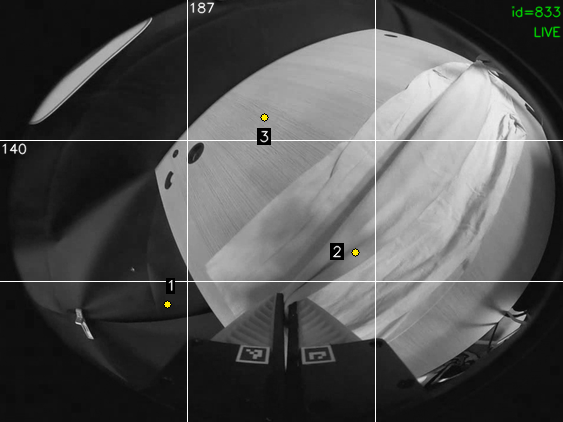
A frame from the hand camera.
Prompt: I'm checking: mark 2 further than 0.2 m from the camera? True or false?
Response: false

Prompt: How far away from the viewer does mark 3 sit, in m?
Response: 0.291

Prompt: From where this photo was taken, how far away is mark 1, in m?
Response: 0.394

